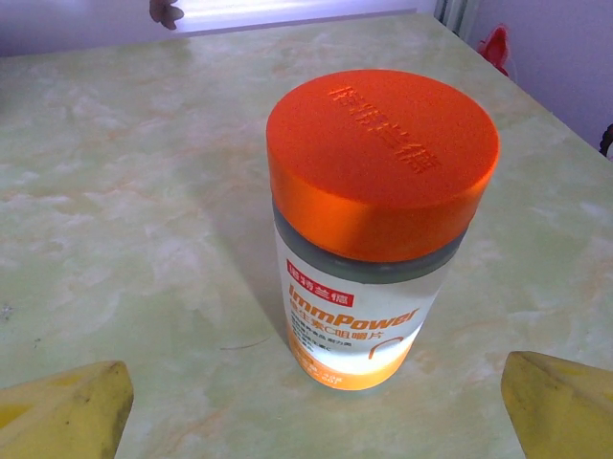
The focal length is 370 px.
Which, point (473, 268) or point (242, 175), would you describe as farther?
point (242, 175)

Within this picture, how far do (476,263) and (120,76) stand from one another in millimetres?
319

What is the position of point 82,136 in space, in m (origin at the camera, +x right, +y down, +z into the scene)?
(-0.162, -0.067, 0.264)

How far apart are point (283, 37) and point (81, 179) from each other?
0.790ft

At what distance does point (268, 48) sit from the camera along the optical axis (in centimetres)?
35.5

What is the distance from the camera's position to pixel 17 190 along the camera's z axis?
22.7 cm

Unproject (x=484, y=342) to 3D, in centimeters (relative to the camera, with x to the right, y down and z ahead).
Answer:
(7.7, 5.0, 16.4)

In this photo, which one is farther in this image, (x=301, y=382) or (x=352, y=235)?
(x=301, y=382)

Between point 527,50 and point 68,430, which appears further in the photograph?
point 527,50

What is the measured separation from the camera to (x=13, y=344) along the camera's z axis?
16.3 centimetres

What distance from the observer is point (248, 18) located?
1.292 ft

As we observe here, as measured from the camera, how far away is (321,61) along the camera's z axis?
33.7 cm

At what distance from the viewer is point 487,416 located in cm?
14.4

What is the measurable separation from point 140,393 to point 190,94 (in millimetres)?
233

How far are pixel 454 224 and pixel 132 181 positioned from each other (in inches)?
8.35

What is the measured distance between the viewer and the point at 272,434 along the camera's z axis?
0.140 m

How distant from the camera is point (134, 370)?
156mm

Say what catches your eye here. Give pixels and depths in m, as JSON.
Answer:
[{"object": "orange-capped bottle", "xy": [374, 220], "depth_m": 0.071}]
